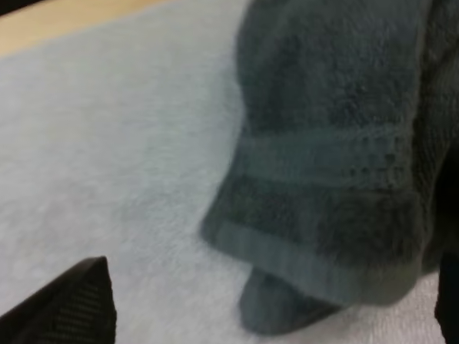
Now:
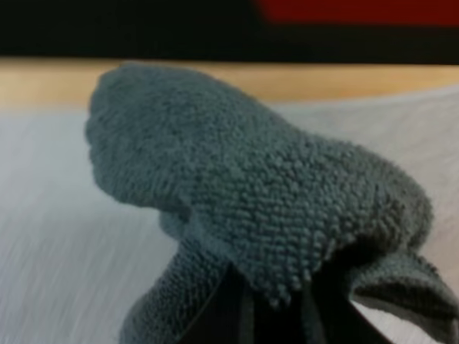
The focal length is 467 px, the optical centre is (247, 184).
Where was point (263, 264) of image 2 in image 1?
moved
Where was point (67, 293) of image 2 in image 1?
[176, 178]
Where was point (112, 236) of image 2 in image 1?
[212, 111]
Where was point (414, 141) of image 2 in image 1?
out of view
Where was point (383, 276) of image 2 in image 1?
moved
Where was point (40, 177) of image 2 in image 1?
[135, 67]
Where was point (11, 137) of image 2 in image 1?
[104, 34]
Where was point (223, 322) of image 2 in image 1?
on the gripper
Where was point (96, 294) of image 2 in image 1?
[204, 174]
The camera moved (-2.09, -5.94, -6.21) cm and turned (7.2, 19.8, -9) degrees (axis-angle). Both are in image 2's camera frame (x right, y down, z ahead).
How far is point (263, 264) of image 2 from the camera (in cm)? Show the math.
Match in image 1: it moved, so can't triangulate
Depth ≈ 12.4 cm
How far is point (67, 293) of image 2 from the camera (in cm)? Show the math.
Match in image 1: (176, 178)
Lens distortion: small
Corrected for the turn = (176, 178) rotated by (-7.2, -19.8, 9) degrees = (-9, 214)
Shift in y = 214 − 293 = -79 px
Pixels from centre = 214 − 184 = 30 px
Depth = (focal length × move down − pixels from centre × move ahead) ÷ shift = (467 × (-5.94) − 30 × (-6.21)) ÷ (-79) = (-2773.98 − (-186.3)) ÷ (-79) = -2587.68 ÷ (-79) = 32.8 cm
